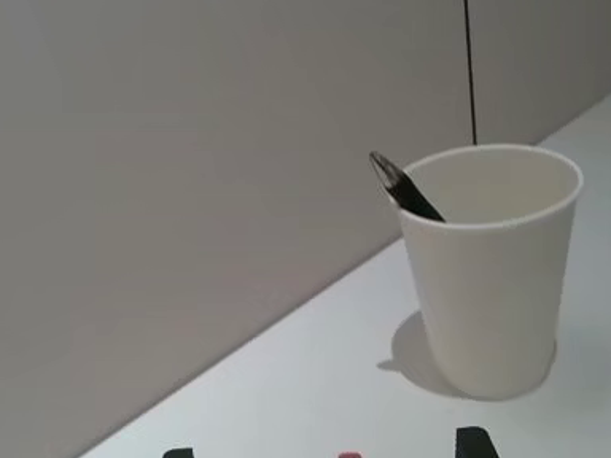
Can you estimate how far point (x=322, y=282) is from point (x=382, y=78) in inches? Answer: 5.9
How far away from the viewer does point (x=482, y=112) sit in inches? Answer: 21.0
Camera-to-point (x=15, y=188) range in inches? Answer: 11.4
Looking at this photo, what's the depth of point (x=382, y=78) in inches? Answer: 17.3
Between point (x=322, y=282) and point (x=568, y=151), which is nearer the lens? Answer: point (x=322, y=282)
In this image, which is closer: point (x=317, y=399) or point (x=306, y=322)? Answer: point (x=317, y=399)
